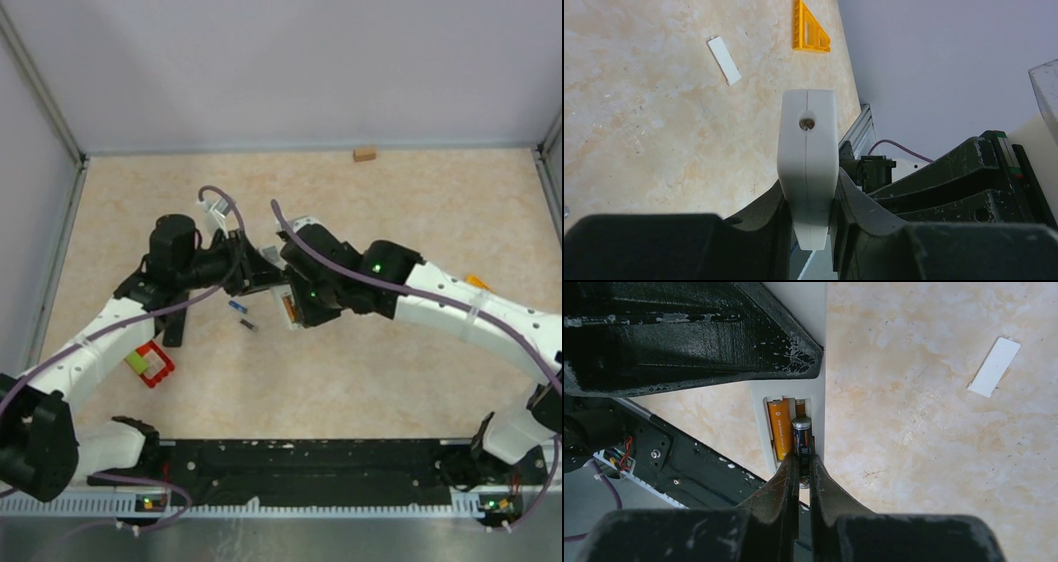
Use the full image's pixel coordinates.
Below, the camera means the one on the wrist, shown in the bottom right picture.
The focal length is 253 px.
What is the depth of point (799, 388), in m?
0.112
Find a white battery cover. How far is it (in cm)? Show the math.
Position in the image: (994, 367)
Edge pixels: (983, 360), (1004, 372)
Apparent size = √((1004 − 983)² + (372 − 360)²) = 24 px
Physical size ≈ 2.5 cm
Distance from the camera = focal length × physical size / apparent size = 253 × 2.5 / 24 = 26.4 cm
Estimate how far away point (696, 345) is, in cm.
8.4
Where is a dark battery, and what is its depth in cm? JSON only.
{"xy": [802, 437], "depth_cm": 12.8}
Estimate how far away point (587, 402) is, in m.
0.382
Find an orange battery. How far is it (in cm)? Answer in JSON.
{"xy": [780, 428], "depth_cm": 12.7}
